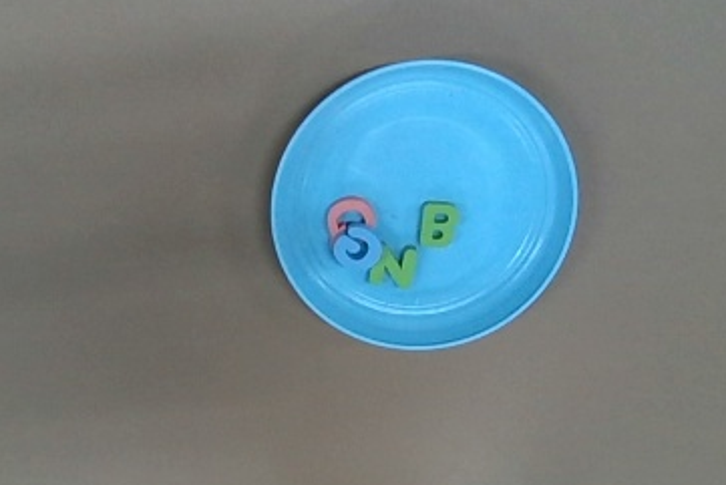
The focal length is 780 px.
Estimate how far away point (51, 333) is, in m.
0.57
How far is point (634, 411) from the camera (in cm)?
58.3
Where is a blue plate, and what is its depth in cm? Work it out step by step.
Location: (423, 202)
Opposite edges: (272, 205), (576, 205)
Size in the image = 576 - 272 = 304 px
True size ≈ 19.6 cm
Depth = focal length · true size / size in the image = 780 · 19.6 / 304 = 50.3 cm
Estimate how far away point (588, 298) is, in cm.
54.9
